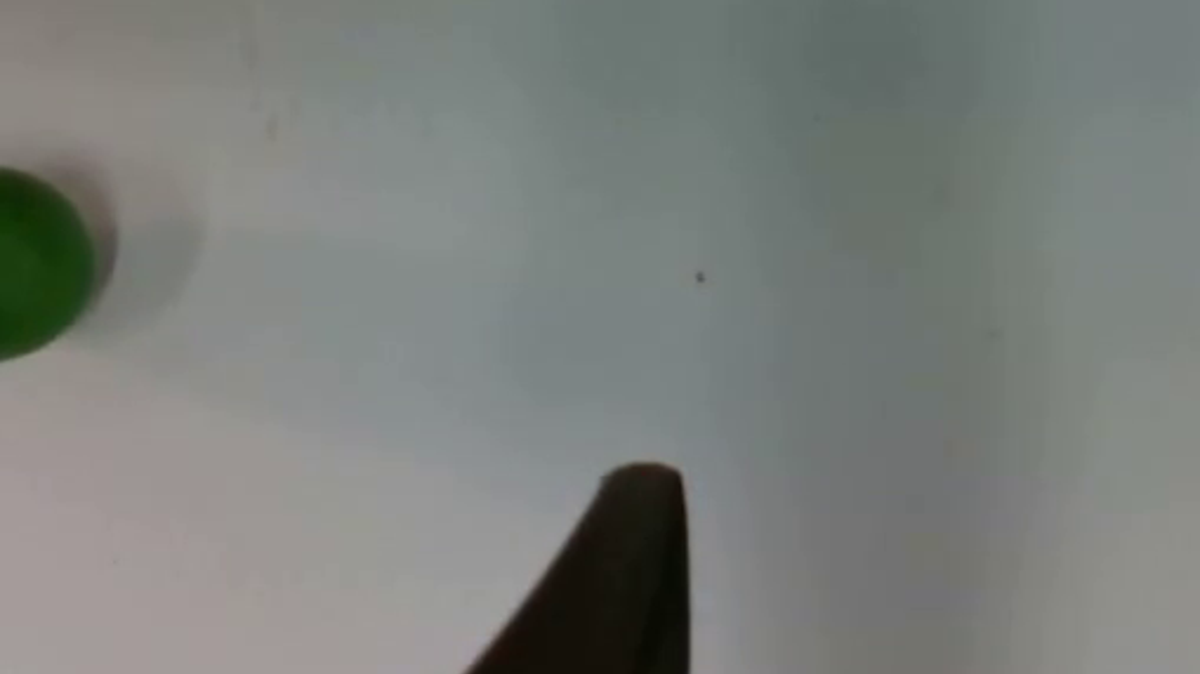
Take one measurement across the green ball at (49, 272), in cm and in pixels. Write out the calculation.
Actual size ≈ 3.5 cm
Edge pixels: (49, 184), (49, 342)
Size in the image = 342 − 184 = 158 px
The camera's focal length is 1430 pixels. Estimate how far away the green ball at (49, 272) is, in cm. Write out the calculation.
Depth = focal length × actual size / size in the image = 1430 × 3.5 / 158 = 31.7 cm
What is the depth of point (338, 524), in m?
0.337
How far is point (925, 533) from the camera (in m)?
0.342
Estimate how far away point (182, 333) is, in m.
0.344
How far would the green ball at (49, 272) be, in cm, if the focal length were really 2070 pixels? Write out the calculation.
Depth = focal length × actual size / size in the image = 2070 × 3.5 / 158 = 45.9 cm
